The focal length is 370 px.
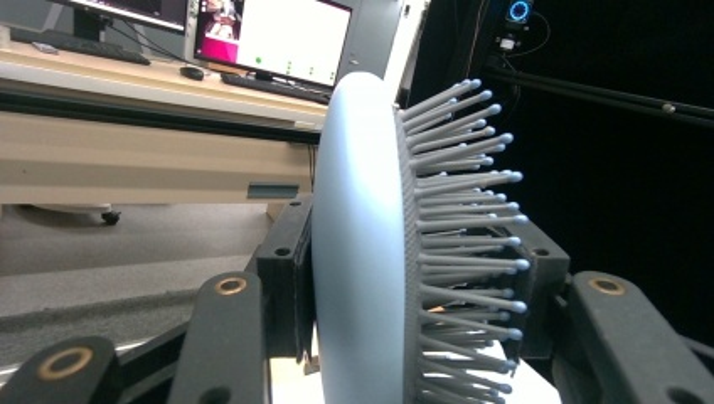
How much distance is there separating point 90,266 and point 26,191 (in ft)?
1.261

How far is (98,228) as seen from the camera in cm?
152.8

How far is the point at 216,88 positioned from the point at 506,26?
1.008m

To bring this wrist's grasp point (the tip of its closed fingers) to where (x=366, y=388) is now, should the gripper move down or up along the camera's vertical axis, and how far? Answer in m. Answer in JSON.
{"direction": "down", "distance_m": 0.030}

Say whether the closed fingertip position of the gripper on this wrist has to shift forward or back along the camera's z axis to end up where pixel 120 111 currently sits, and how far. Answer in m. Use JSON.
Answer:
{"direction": "forward", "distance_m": 0.674}

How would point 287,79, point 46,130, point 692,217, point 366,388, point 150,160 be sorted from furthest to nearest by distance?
point 287,79 > point 150,160 > point 46,130 > point 692,217 > point 366,388

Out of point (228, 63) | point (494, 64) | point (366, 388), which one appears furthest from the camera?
point (228, 63)

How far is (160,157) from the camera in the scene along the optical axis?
117.9cm

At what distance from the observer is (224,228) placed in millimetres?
1816

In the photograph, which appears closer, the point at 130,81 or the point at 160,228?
the point at 130,81

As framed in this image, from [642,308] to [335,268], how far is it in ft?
0.187

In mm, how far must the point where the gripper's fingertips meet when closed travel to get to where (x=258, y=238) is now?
1784

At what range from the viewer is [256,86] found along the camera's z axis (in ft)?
4.548

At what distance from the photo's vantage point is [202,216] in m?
1.861

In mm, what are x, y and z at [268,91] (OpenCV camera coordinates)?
(-338, -423, 1406)

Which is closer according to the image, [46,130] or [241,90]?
[46,130]

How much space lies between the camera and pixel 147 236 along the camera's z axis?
157.2cm

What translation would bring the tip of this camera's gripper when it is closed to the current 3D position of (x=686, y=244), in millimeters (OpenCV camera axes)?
(817, 103, 795)

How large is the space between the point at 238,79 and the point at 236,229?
2.496ft

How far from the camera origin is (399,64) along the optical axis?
5366 mm

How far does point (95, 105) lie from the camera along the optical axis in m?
0.756

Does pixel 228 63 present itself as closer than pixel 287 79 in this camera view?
Yes

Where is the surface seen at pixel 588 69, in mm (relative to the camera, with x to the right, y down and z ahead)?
(698, -395, 1087)

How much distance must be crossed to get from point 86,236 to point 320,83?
1.172 meters

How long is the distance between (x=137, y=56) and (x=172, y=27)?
19.7cm

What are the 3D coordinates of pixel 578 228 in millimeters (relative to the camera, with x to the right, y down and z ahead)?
(686, 83, 1119)

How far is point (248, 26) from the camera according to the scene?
1435 mm
